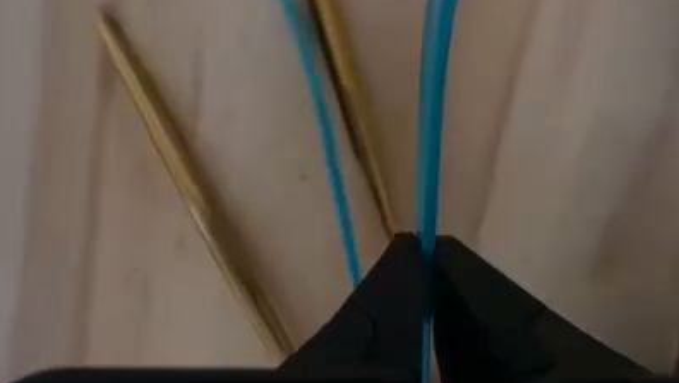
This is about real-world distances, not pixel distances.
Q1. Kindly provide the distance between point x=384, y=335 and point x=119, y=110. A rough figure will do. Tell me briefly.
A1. From point x=384, y=335 to point x=119, y=110 it is 12 cm.

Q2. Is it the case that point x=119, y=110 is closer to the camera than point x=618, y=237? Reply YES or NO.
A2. NO

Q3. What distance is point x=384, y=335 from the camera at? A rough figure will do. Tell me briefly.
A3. The image puts point x=384, y=335 at a depth of 7 cm.

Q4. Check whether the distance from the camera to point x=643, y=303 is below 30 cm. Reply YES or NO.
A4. YES

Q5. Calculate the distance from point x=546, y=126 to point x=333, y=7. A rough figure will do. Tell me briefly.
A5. The distance of point x=546, y=126 from point x=333, y=7 is about 6 cm.

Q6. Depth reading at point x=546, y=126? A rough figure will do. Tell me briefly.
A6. Looking through the camera, point x=546, y=126 is about 14 cm away.

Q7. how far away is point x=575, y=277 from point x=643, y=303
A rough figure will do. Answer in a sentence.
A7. A string stretched from point x=643, y=303 to point x=575, y=277 would measure 2 cm.

